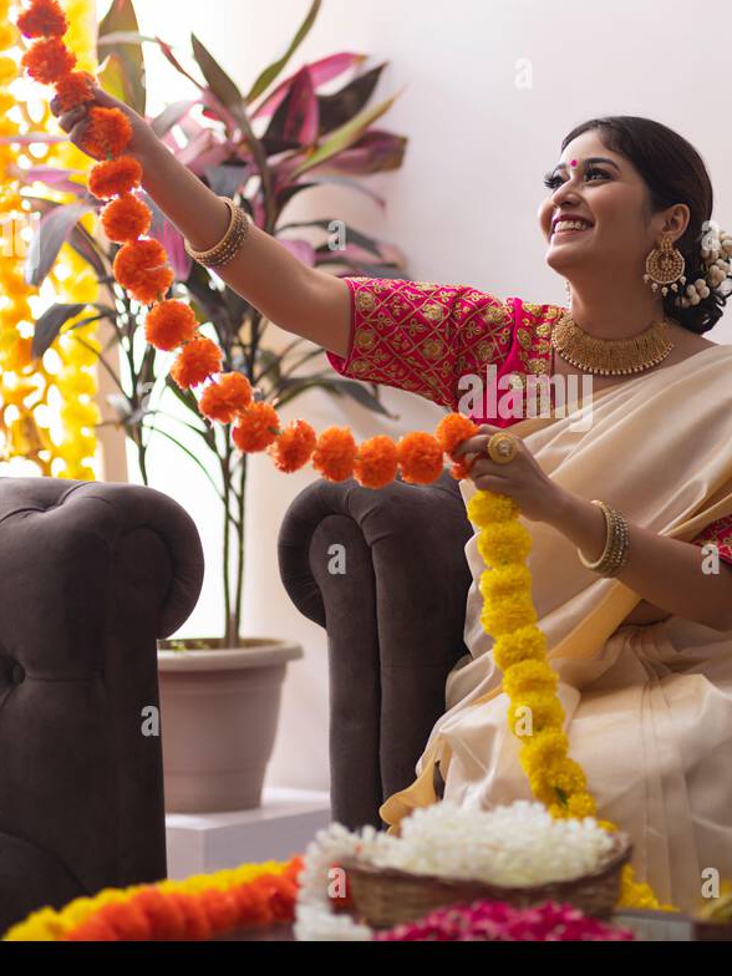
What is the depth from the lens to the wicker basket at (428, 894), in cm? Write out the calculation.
Opposite edges: (329, 903), (620, 879)
Physical span across the view ≈ 25.9 cm
Span in pixels = √((620 - 329)² + (903 - 879)²) = 292 px
Focal length ≈ 1690 px
Distance = focal length × physical span / span in pixels = 1690 × 25.9 / 292 = 149.9 cm
